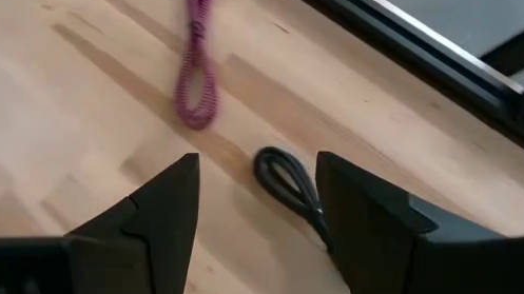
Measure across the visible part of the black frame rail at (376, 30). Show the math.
True size ≈ 2.8 cm
Opposite edges: (368, 43), (390, 11)
Size in the image = √((390 − 368)² + (43 − 11)²) = 39 px
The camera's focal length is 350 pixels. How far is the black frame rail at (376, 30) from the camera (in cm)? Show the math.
Depth = focal length × true size ÷ size in the image = 350 × 2.8 ÷ 39 = 25.1 cm
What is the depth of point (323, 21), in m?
0.257
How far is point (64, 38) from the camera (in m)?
0.244
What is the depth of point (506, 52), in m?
0.251
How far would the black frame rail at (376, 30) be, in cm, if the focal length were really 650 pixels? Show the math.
Depth = focal length × true size ÷ size in the image = 650 × 2.8 ÷ 39 = 46.7 cm
